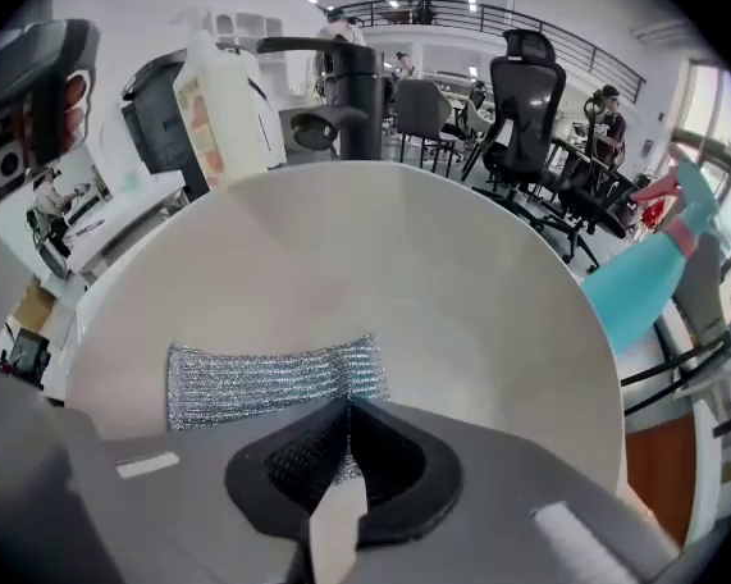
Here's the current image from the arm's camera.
the spot at pixel (x=204, y=151) further than 100 mm from cam yes
Find the distance between the spot at pixel (x=434, y=226) and the camera. (Unit: mm) approx. 151 mm
Say the depth of the spot at pixel (x=507, y=206). (Unit: mm) approx. 1153 mm
